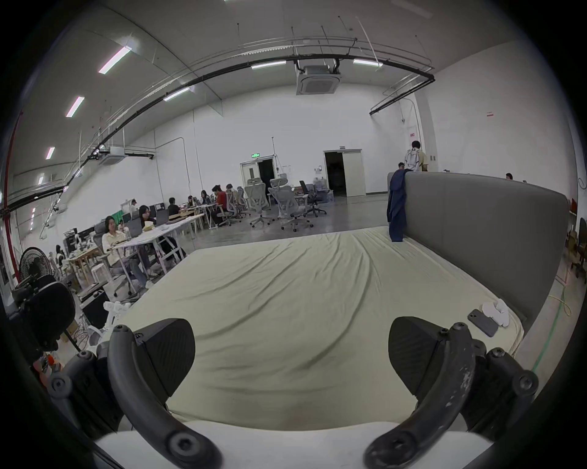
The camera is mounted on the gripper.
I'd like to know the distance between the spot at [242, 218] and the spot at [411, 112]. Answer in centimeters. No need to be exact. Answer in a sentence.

The estimated distance from the spot at [411, 112] to the spot at [242, 218] is 844 cm.

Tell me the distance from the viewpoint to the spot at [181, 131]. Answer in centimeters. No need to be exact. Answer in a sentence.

Seen from the camera, the spot at [181, 131] lies at a depth of 611 cm.

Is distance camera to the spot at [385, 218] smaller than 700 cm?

Yep

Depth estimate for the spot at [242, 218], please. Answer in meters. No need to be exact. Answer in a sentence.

Looking through the camera, the spot at [242, 218] is about 5.71 m away.

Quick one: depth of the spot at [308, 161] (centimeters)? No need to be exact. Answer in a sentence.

The spot at [308, 161] appears at a camera distance of 676 cm.

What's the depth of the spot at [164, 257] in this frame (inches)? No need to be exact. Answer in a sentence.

The camera sees the spot at [164, 257] at a depth of 59 in.

